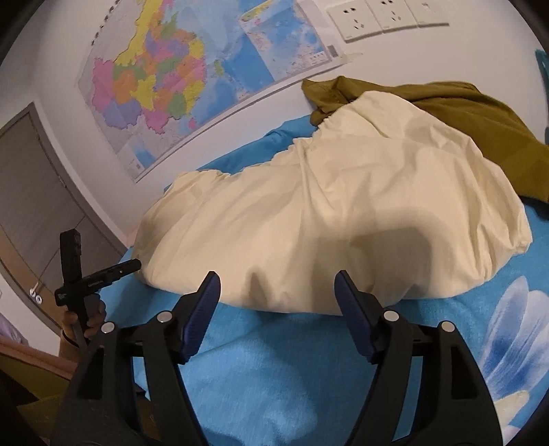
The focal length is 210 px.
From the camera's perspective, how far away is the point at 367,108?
0.740 ft

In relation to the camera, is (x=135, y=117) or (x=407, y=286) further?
(x=135, y=117)

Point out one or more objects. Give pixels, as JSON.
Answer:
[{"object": "olive garment", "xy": [463, 113]}]

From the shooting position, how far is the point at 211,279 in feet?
0.328

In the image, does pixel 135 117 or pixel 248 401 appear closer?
pixel 248 401

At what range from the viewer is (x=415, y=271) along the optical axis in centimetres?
11.7

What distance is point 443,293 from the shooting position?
104mm

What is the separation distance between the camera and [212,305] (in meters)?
0.096

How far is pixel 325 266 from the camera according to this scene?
0.154 m

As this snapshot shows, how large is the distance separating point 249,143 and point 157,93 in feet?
1.143

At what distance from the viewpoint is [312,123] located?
39.8 centimetres

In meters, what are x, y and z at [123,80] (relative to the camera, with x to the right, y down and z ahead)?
(-0.517, -0.493, 0.439)

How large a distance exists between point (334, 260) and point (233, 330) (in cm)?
12.7

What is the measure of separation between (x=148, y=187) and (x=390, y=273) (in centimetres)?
98.5

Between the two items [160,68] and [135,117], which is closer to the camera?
[160,68]

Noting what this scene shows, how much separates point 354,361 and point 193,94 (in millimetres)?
653

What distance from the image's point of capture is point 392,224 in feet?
0.435

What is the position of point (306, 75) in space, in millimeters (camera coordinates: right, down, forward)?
(69, -345, 395)
